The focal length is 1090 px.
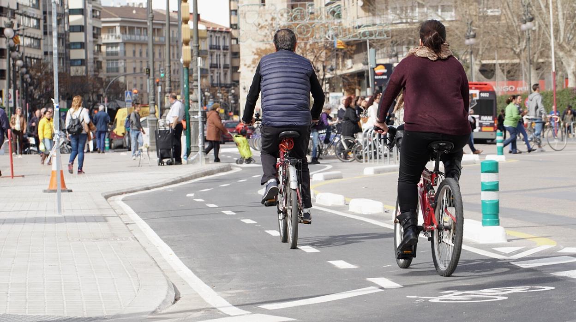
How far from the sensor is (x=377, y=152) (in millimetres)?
27875

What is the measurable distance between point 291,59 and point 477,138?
3917 centimetres

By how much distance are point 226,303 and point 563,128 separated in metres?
31.2

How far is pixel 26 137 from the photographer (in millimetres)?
44938

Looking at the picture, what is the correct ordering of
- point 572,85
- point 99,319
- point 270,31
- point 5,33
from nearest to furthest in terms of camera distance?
point 99,319 < point 5,33 < point 572,85 < point 270,31

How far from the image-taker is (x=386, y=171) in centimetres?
2412

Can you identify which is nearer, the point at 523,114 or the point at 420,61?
the point at 420,61

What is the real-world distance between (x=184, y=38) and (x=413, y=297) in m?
21.5

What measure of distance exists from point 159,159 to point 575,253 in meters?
21.1

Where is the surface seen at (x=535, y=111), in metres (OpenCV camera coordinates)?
(7.49, -1.50, 32.91)

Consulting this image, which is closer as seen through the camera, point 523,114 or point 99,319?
point 99,319

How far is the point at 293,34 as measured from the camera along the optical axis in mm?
10211

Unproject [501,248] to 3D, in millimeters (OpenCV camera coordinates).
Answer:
(1901, 783, 9695)

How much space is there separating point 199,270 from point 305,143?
179 cm

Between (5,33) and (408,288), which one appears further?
(5,33)

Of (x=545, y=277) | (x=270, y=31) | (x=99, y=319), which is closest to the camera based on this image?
(x=99, y=319)

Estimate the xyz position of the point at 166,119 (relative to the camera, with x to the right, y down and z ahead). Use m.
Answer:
(-3.26, -1.11, 29.30)

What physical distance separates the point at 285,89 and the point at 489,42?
2241 inches

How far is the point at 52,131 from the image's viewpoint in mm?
30781

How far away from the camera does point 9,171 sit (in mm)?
27812

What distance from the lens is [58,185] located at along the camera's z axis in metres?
14.4

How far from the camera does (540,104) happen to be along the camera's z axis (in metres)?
33.1

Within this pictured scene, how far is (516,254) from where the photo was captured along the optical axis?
9.21m
